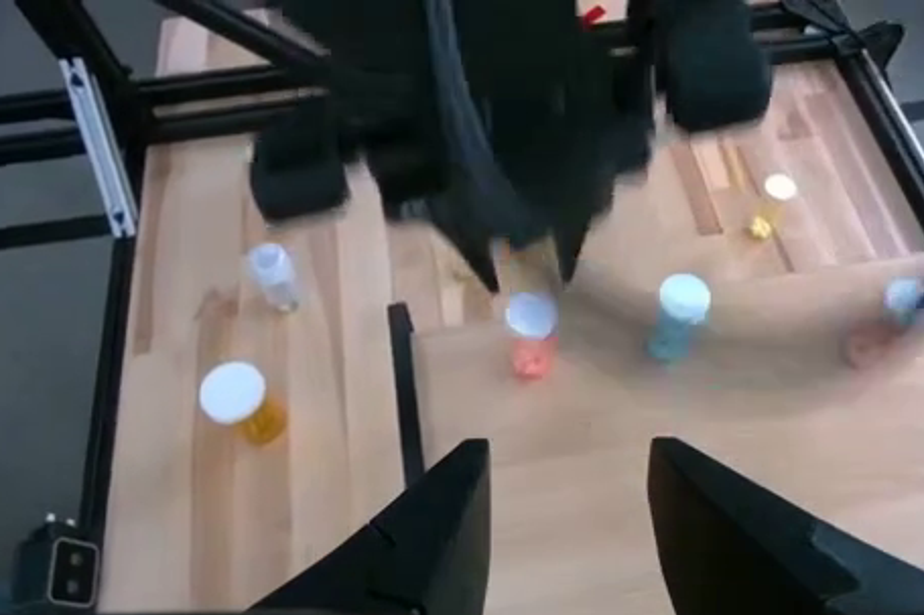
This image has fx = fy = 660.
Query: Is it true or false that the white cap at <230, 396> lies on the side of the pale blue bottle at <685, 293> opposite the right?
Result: true
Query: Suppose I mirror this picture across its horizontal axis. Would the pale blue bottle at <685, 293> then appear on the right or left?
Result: right
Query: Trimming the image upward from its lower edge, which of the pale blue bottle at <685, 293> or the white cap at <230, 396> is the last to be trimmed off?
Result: the pale blue bottle
